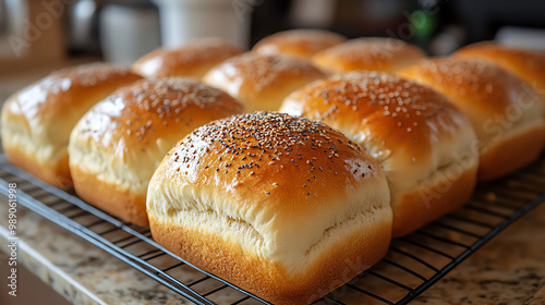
(1) Is the white jar in background at (128, 33) nearer the camera than the sesame seed bread roll at (400, 139), or is it the reverse?
Solution: The sesame seed bread roll
(2) Tell me the width of the white jar in background at (128, 33) in the real world.
Solution: Roughly 8.9 centimeters
